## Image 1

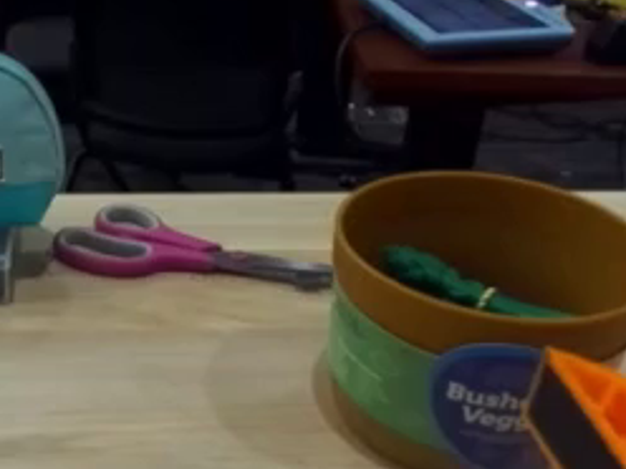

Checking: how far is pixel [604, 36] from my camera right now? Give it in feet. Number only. 4.7
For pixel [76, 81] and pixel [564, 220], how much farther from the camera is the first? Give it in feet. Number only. 4.6
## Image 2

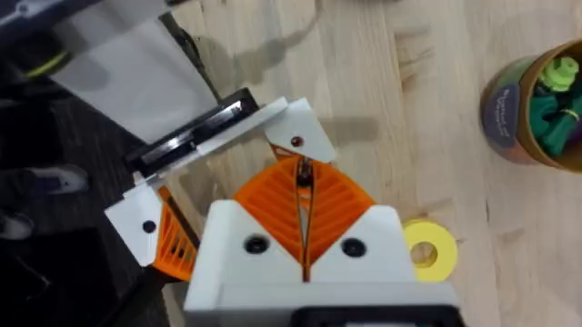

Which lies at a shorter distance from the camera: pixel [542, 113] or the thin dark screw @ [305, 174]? thin dark screw @ [305, 174]
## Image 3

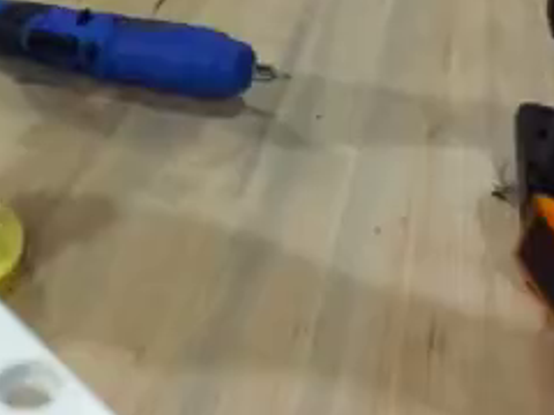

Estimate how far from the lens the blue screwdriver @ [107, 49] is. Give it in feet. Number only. 1.8
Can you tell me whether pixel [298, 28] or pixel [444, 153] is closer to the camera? pixel [444, 153]
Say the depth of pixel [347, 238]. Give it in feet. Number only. 1.5
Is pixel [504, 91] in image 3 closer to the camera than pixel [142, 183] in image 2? no
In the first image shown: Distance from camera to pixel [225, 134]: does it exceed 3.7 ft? yes
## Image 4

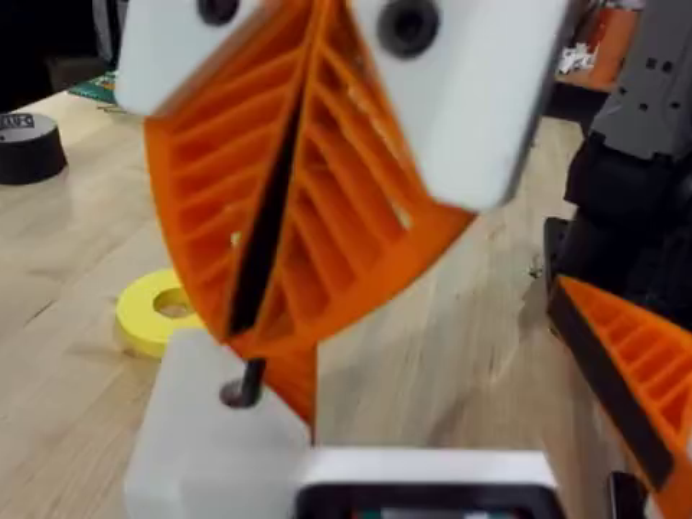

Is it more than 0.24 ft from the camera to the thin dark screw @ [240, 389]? yes
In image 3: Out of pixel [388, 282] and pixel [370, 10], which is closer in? pixel [388, 282]
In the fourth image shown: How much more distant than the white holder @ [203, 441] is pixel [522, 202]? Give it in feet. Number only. 1.7
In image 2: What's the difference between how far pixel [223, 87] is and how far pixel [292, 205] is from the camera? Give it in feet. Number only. 0.8
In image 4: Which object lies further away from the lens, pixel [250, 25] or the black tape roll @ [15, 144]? black tape roll @ [15, 144]
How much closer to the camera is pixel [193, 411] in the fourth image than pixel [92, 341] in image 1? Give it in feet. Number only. 1.3
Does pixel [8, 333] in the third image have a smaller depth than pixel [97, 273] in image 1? yes
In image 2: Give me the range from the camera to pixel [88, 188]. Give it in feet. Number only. 4.1
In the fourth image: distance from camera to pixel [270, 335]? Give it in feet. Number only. 0.5
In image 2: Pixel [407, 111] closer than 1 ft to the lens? no
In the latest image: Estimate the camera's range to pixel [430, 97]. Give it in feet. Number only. 0.3
